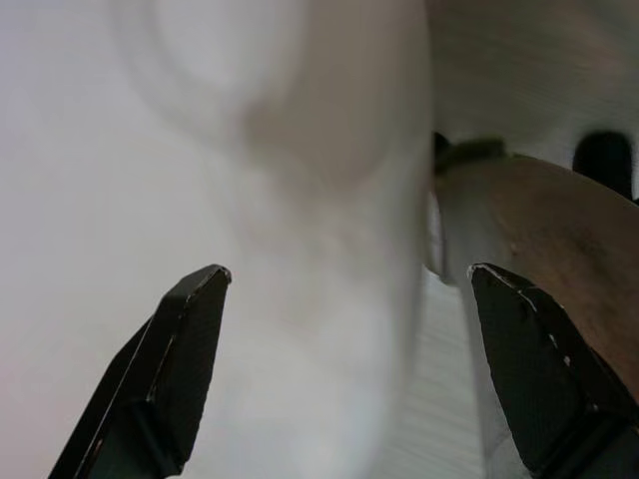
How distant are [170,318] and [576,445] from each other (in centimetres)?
7.6

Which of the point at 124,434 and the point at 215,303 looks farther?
the point at 215,303

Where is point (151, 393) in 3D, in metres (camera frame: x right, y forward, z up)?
(-0.030, 0.070, -0.027)

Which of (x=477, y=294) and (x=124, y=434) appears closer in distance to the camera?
(x=124, y=434)

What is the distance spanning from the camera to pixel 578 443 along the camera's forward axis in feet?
0.227

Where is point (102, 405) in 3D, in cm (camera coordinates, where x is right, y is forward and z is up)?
(-3.7, 6.8, -2.8)

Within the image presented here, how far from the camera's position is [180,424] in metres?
0.074

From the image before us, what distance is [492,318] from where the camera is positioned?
3.92 inches

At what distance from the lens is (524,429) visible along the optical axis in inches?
3.25

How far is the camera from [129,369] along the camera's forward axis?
74 mm

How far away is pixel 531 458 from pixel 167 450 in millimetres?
69

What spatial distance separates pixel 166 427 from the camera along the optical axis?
0.229ft

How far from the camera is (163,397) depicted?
0.071 meters

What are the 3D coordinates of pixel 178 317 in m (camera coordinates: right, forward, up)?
(-0.028, 0.078, -0.015)

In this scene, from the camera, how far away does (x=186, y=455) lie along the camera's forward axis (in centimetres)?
7.6

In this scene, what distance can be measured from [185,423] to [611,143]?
2.132 ft

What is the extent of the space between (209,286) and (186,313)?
0.014 meters

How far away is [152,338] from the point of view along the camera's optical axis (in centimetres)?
7.4

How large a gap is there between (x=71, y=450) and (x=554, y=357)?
0.082 m
